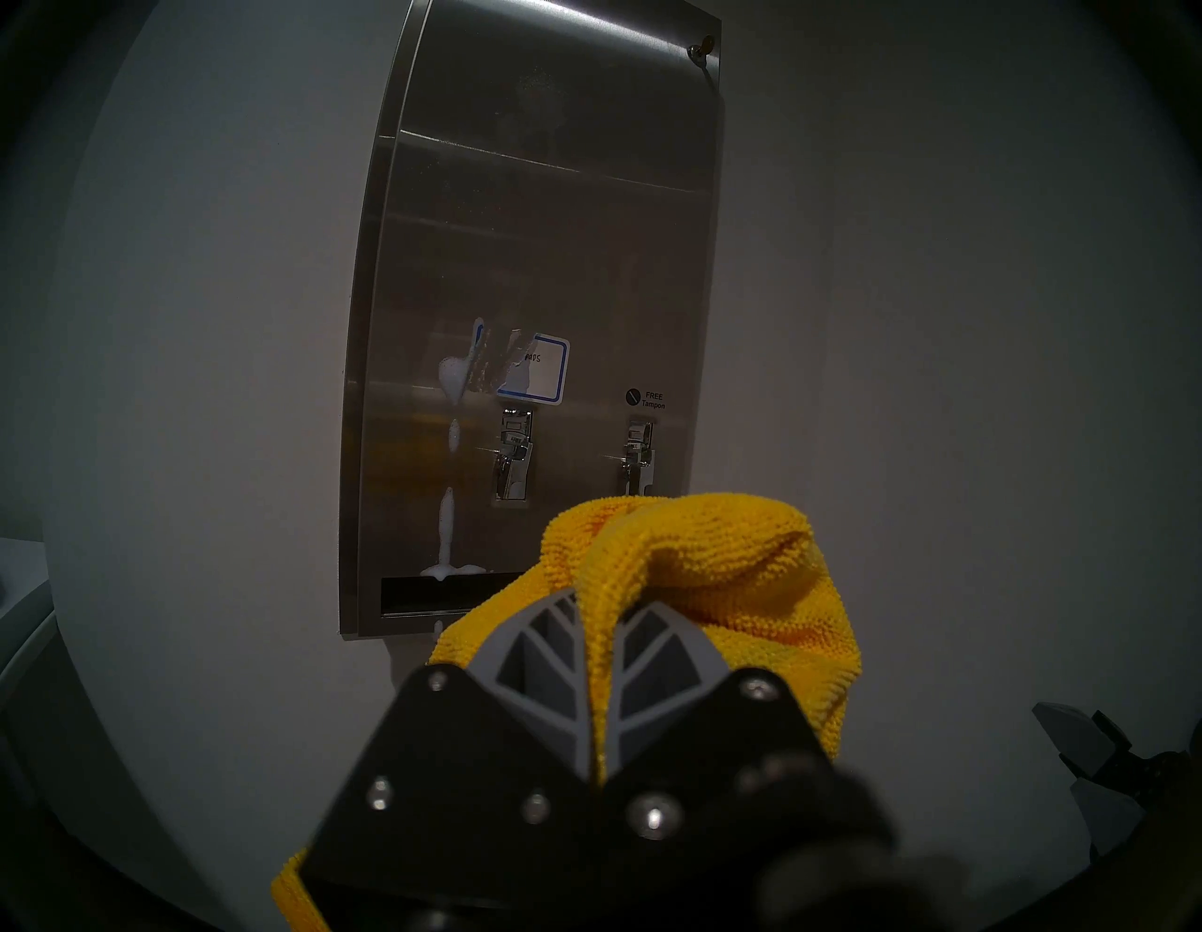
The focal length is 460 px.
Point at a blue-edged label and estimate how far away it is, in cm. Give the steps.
Position in the image: (539, 369)
Endpoints: (528, 400), (539, 334)
Size in pixels = sqrt((539 - 528)^2 + (400 - 334)^2) = 67 px
Real size: about 5.9 cm
Depth = focal length * real size / size in pixels = 460 * 5.9 / 67 = 40.5 cm
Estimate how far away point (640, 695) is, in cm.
8.2
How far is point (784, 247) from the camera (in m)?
0.577
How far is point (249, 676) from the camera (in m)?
0.371
